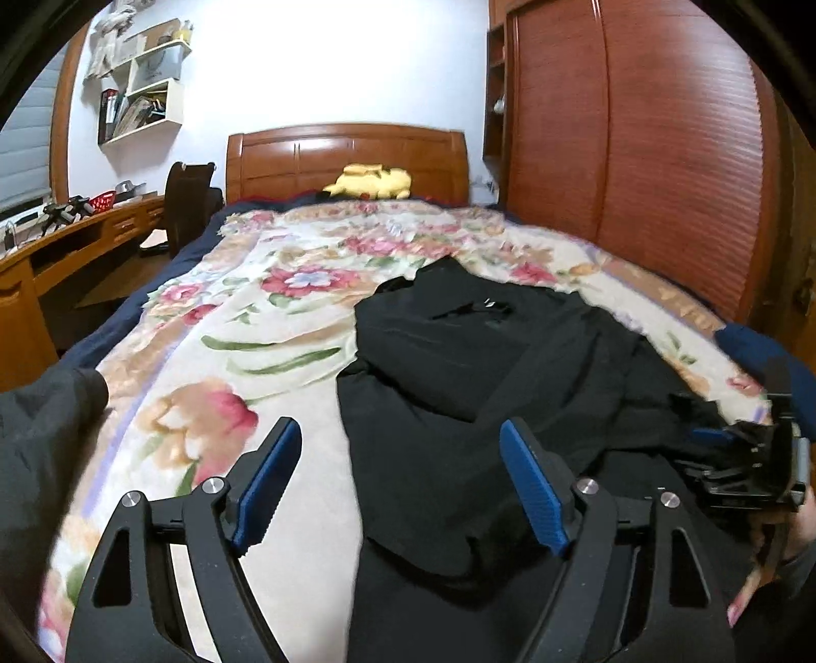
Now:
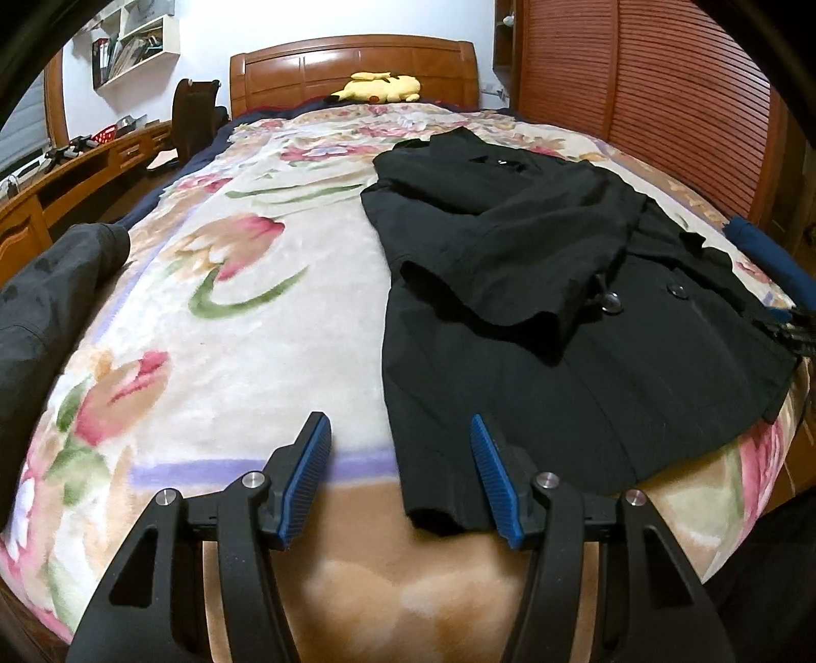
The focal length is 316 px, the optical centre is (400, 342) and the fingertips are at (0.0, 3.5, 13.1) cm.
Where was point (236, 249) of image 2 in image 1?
[210, 444]
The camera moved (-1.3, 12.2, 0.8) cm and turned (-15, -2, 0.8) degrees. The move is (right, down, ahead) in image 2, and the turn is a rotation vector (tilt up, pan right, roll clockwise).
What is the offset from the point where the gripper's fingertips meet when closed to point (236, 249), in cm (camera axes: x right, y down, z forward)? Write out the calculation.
In image 1: (210, 444)
Lens distortion: too large to triangulate
Estimated depth ≈ 26.9 cm
Right of the camera ≈ -16.1 cm
Down from the camera ≈ -9.2 cm
From the fingertips = (right, down, depth) − fingertips = (-16.1, -9.2, 26.9) − (0.0, 3.5, 13.1) = (-16.1, -12.7, 13.8) cm
Would closing now pinch that exact spot? no
